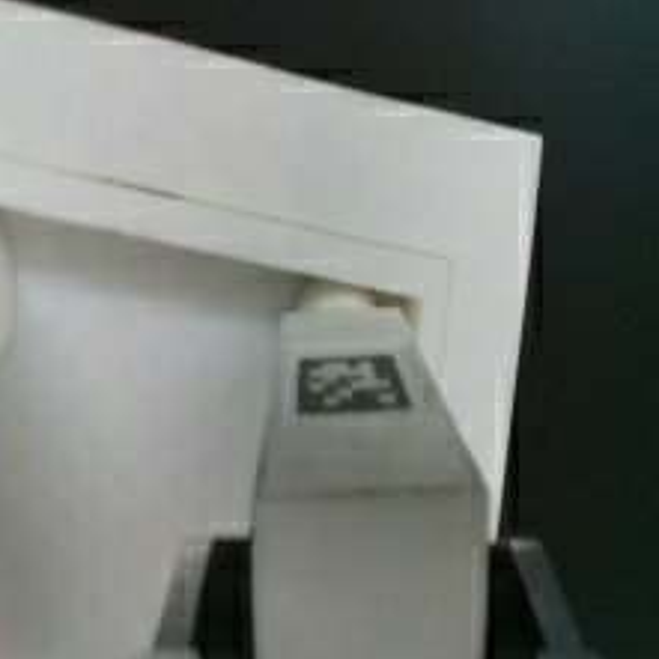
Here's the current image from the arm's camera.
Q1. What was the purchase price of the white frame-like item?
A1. The photo cannot show that.

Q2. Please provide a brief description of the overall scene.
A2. A white, box-like or frame-like item with a raised border rests against a very dark background. A pale, block-shaped tool bearing a black-and-white square marker extends from the bottom of the view toward an inner corner of that item. Rounded, pale objects are partly visible near the tip of the tool and at the left edge.

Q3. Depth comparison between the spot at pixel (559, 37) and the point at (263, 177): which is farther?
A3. the spot at pixel (559, 37)

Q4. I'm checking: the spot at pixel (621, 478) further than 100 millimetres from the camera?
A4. yes

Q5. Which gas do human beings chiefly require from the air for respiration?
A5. Human beings chiefly require oxygen from the air for respiration.

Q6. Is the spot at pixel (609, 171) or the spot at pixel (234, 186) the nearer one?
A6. the spot at pixel (234, 186)

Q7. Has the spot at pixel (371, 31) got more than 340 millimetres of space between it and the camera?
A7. no

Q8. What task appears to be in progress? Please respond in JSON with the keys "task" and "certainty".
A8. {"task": "reaching for or handling a rounded pale object near the inner corner of a white box-like item", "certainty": "moderate"}

